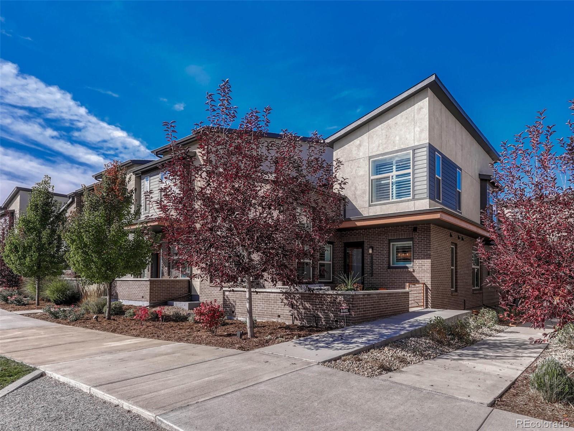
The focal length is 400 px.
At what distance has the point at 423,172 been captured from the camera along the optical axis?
14938 mm

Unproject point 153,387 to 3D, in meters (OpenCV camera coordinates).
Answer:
(-1.95, 2.49, 5.86)

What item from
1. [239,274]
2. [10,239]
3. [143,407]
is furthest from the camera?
[10,239]

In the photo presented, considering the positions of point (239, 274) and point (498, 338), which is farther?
point (498, 338)

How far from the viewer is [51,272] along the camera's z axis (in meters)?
19.0

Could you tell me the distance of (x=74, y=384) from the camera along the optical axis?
609cm

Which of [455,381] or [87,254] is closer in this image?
[455,381]

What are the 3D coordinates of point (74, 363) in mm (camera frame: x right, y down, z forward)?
(-3891, 2709, 7371)

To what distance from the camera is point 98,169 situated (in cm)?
2456

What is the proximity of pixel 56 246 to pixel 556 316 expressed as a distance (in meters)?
20.0

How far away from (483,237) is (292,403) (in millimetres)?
16650

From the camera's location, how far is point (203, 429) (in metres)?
4.38

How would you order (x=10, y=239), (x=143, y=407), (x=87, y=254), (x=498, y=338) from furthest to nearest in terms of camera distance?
(x=10, y=239) → (x=87, y=254) → (x=498, y=338) → (x=143, y=407)

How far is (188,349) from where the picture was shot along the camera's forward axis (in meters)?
8.59

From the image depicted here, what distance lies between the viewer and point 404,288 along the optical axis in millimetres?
15227

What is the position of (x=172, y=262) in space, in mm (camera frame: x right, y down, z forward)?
(-3157, 1300, 11094)

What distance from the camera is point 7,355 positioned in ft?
27.4

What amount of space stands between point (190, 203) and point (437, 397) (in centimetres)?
611

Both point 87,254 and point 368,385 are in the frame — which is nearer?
point 368,385

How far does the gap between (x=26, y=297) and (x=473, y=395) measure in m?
22.7

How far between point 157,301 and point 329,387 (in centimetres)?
1218

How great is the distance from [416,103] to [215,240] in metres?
10.6

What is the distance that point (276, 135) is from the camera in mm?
21797
